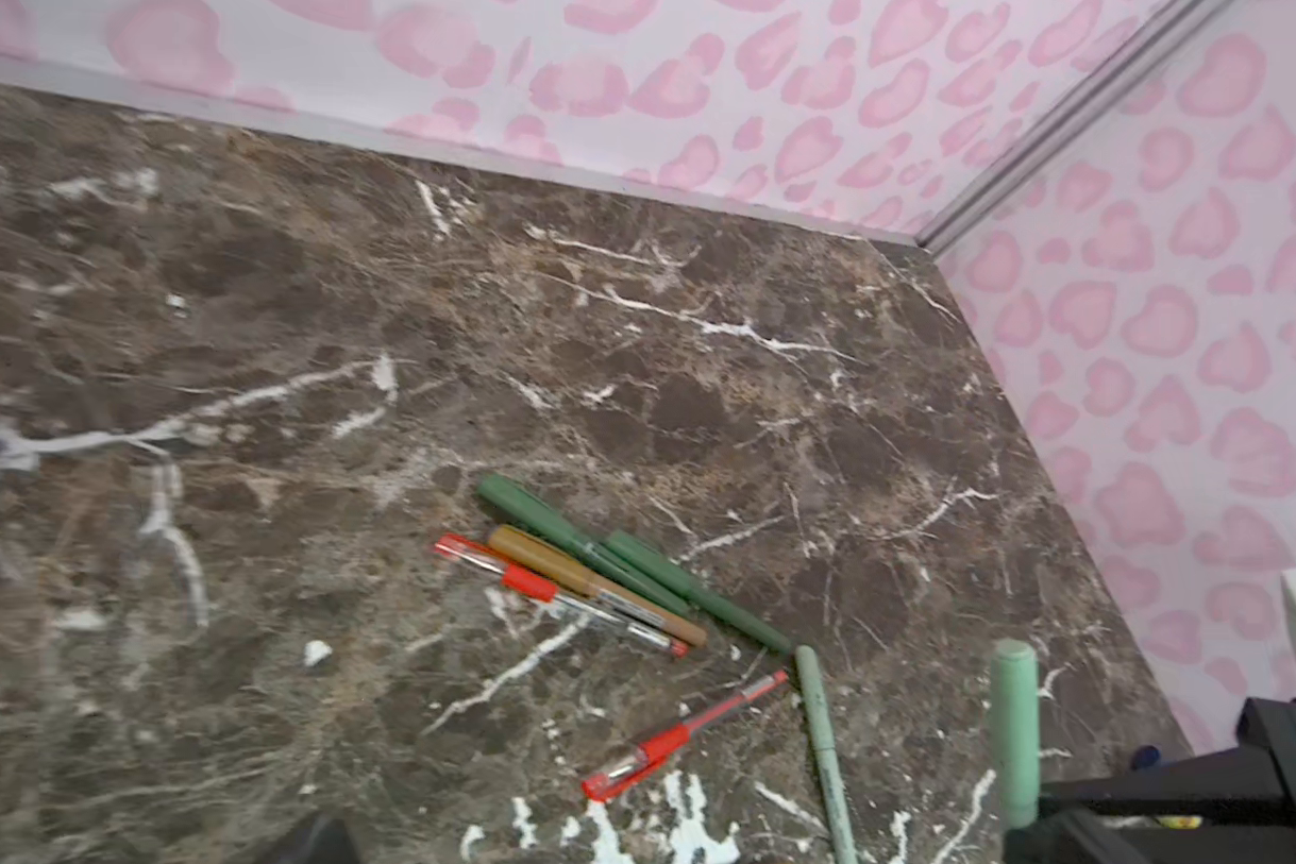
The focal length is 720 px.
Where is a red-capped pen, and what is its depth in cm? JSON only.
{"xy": [453, 547], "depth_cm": 35.8}
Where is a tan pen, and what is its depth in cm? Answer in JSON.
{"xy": [531, 553], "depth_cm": 37.8}
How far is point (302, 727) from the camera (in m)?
0.296
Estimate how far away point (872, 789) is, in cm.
45.1
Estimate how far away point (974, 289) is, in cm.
89.4
